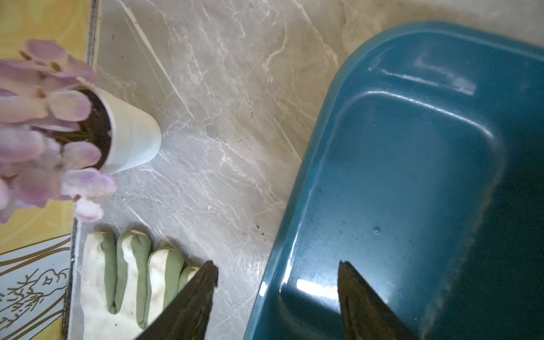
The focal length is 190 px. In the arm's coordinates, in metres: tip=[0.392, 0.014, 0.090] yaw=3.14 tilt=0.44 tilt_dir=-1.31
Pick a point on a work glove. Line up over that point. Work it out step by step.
Work glove: at (123, 279)
Where the gripper would land: (277, 252)
Offset right in the picture ≈ -0.170 m
Offset up in the picture ≈ -0.066 m
Picture right, in the arm's axes = (cos(yaw), sin(yaw)) = (cos(3.14), sin(3.14)) = (-1.000, 0.002)
Picture up, in the arm's axes = (-sin(yaw), cos(yaw)) = (-0.002, -1.000)
Move = offset right × picture right + offset up × picture up = -0.170 × (-1.000, 0.002) + (-0.066) × (-0.002, -1.000) = (0.170, 0.066) m
Goal = tip + move = (0.392, 0.014) + (0.170, 0.066) = (0.562, 0.080) m
Length of the move = √(0.170² + 0.066²) = 0.182 m
Lined up already (within 0.02 m)? 0.182 ≥ 0.02, so no
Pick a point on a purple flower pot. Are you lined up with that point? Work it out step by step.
Purple flower pot: at (129, 132)
Where the gripper would land: (277, 252)
Offset right in the picture ≈ -0.115 m
Offset up in the picture ≈ 0.072 m
Picture right, in the arm's axes = (cos(yaw), sin(yaw)) = (cos(3.14), sin(3.14)) = (-1.000, 0.002)
Picture up, in the arm's axes = (-sin(yaw), cos(yaw)) = (-0.002, -1.000)
Move = offset right × picture right + offset up × picture up = -0.115 × (-1.000, 0.002) + 0.072 × (-0.002, -1.000) = (0.115, -0.072) m
Goal = tip + move = (0.392, 0.014) + (0.115, -0.072) = (0.507, -0.058) m
Length of the move = √(0.115² + (-0.072)²) = 0.136 m
Lined up (within 0.02 m)? 0.136 ≥ 0.02, so no
